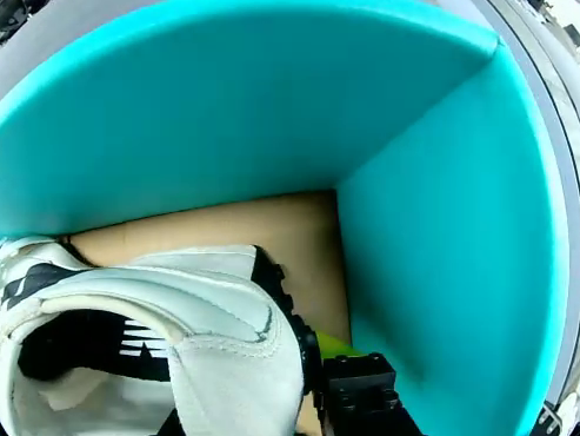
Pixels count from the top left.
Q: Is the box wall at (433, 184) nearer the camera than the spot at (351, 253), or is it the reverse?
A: The box wall at (433, 184) sits closer.
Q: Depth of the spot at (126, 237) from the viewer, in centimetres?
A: About 14.5cm.
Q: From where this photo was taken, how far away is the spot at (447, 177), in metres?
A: I'd estimate 0.055m.
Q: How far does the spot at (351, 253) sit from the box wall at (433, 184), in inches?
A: I'd say 3.3in.
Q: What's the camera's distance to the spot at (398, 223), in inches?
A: Estimated at 3.3in.
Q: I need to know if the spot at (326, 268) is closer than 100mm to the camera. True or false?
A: false
